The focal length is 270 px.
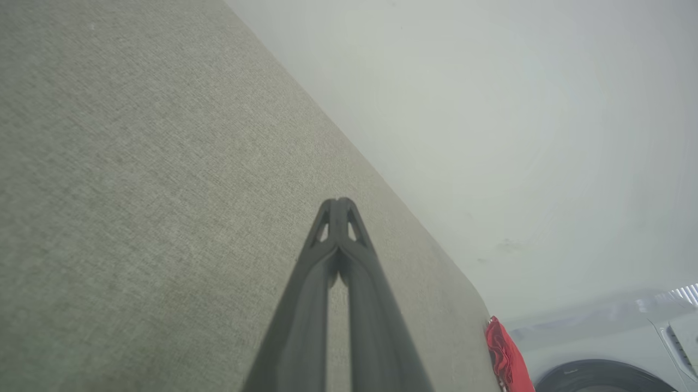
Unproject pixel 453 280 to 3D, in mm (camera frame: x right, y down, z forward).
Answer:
(199, 178, 505)

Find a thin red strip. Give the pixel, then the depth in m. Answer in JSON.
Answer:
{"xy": [506, 356], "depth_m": 0.492}

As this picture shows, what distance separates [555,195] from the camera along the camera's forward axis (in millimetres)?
710

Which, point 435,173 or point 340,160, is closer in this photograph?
point 340,160

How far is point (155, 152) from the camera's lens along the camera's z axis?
17.4 centimetres

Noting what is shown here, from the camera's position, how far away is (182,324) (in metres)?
0.147

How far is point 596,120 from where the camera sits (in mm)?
584

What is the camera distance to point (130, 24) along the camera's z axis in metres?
0.207

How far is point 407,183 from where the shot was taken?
73.3 centimetres

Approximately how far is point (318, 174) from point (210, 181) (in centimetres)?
13.3

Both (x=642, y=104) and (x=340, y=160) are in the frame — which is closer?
(x=340, y=160)

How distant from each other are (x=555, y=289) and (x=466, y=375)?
815 millimetres

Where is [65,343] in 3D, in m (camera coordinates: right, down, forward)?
(-0.127, 0.071, 0.110)

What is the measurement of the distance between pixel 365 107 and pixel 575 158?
1.757ft

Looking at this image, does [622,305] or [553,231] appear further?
[622,305]

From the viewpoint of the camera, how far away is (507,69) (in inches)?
21.45

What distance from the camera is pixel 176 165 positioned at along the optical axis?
7.14 inches

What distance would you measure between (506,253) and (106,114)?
0.998m
